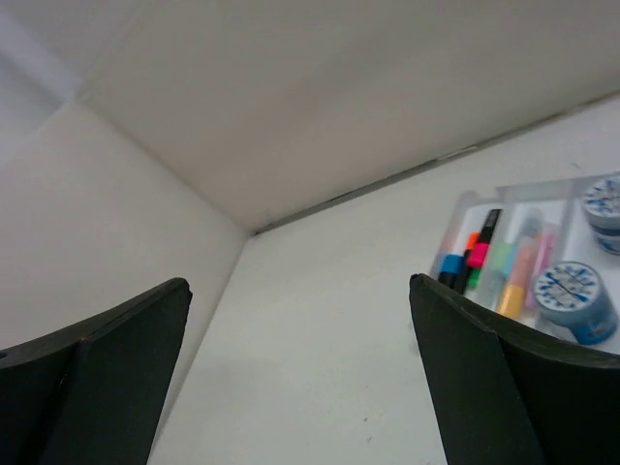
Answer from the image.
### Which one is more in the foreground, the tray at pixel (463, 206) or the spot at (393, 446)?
the spot at (393, 446)

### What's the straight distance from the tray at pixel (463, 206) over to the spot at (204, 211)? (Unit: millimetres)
708 mm

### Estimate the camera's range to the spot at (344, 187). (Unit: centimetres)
91.9 cm

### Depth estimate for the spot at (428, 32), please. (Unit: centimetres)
61.1 cm

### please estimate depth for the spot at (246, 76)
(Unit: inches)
29.6 in

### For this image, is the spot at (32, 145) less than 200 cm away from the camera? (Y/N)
Y

